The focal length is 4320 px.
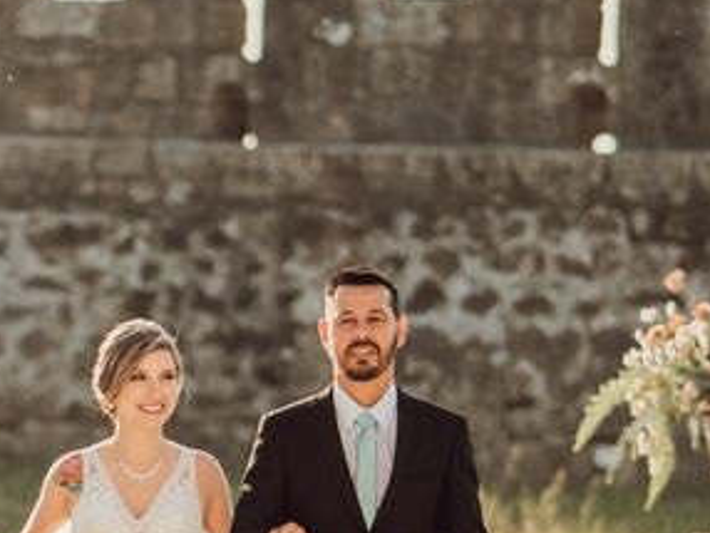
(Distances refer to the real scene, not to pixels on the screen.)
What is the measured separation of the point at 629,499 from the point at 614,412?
5.55ft

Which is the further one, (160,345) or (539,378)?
(539,378)

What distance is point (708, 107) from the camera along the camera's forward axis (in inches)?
1048

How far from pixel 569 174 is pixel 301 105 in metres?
2.01

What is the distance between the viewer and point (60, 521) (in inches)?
471

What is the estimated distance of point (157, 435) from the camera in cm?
1197

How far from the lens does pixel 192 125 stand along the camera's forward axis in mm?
27183

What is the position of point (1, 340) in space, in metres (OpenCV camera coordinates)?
(-2.18, 0.46, 26.54)

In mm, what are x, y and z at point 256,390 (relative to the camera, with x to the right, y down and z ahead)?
(-593, 751, 26113)

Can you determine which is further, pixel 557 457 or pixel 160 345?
pixel 557 457

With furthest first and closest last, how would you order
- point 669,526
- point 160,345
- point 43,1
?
point 43,1
point 669,526
point 160,345

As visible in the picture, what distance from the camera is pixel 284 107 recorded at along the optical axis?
2711cm

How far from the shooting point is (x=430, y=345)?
2605cm

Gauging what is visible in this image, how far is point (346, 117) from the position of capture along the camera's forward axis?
88.6 feet

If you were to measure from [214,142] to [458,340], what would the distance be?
81.4 inches

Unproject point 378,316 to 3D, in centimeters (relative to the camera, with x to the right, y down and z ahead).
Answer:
(6, 12, 1082)

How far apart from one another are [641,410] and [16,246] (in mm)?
11107

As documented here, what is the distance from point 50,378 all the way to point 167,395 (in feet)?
48.4

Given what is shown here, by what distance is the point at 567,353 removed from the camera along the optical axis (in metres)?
25.9

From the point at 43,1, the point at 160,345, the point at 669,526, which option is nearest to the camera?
the point at 160,345

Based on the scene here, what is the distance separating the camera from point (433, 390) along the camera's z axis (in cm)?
2584

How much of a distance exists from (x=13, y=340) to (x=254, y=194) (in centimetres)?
177

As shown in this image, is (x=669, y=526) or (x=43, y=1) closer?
(x=669, y=526)
